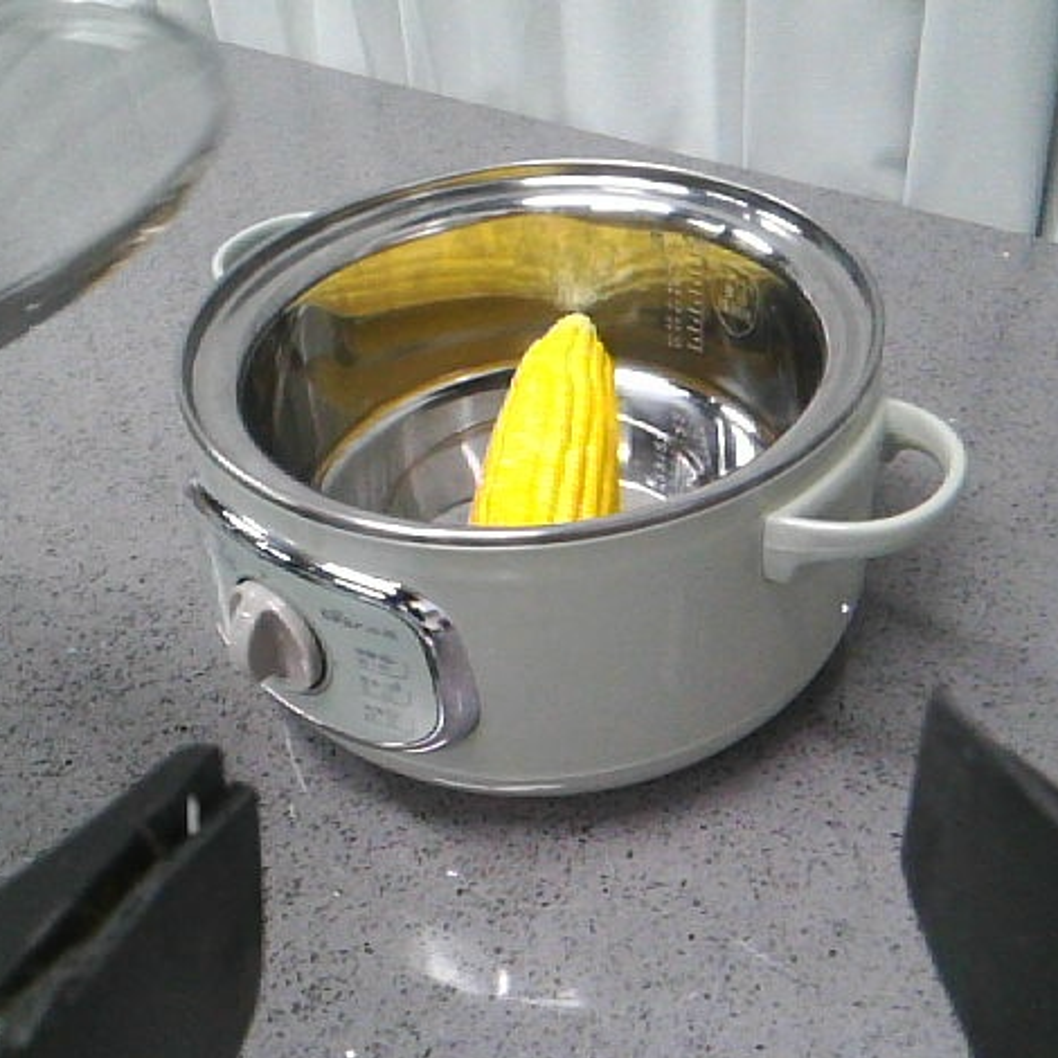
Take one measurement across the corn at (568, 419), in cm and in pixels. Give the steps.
Physical span ≈ 4.4 cm
Edges: (498, 419), (615, 419)
Span in pixels = 615 - 498 = 117 px
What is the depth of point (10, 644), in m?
0.468
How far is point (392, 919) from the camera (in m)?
0.363
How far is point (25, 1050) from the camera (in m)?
0.072
